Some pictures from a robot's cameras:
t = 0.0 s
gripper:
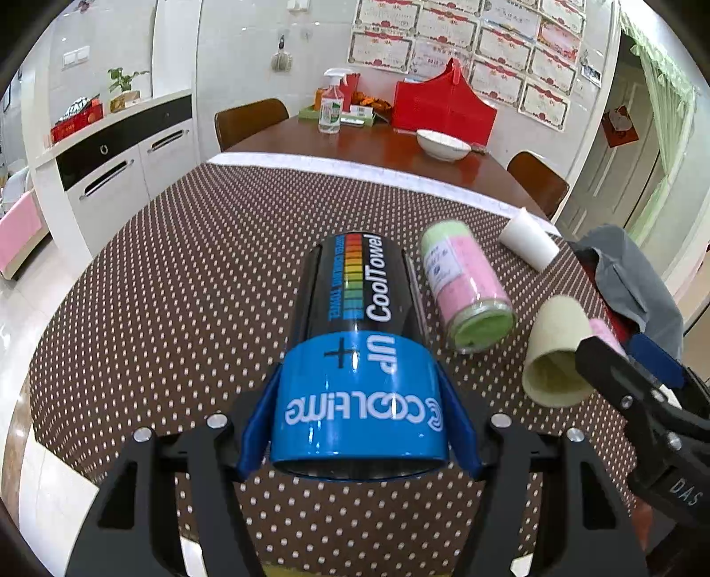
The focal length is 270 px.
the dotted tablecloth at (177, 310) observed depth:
209 mm
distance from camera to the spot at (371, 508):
127 mm
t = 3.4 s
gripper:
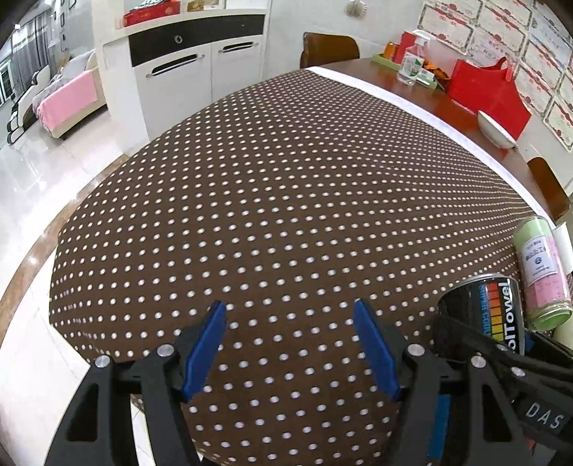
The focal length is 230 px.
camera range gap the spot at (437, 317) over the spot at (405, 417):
79 mm
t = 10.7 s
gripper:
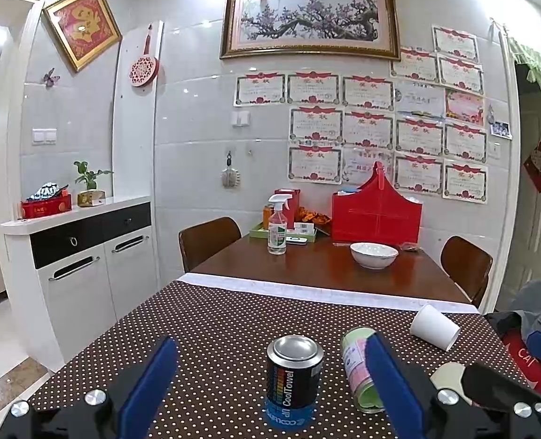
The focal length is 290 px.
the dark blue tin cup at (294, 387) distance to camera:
250 mm
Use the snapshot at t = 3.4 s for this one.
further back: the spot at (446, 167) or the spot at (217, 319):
The spot at (446, 167)
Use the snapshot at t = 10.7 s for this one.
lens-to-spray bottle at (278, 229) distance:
924 mm
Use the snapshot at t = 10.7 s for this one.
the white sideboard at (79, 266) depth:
1007 mm
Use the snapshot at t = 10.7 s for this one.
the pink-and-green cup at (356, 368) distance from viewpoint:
304 mm
